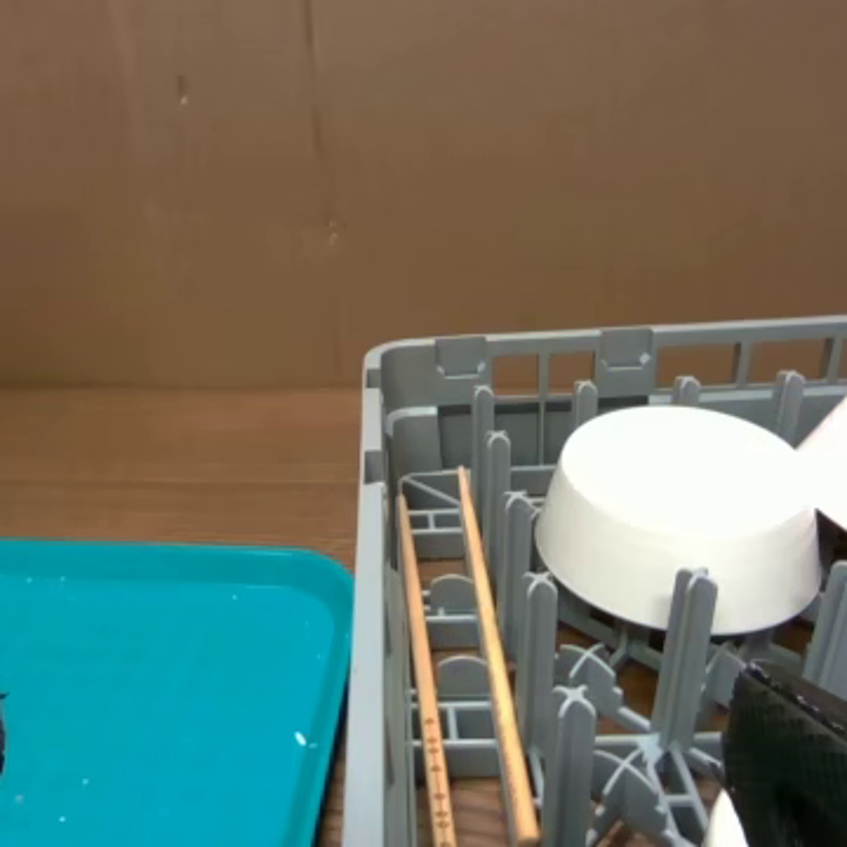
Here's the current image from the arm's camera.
Input: Give me the fingertip distance to the white round bowl seen at [678, 492].
Output: 23.3 centimeters
Input: From this vantage point, how far off is the thin light wooden chopstick seen at [511, 749]?
Output: 26.1 centimeters
Input: By how much, and which way, is the thin light wooden chopstick seen at [511, 749] off to the side of the gripper?
Output: right by 5.1 centimeters
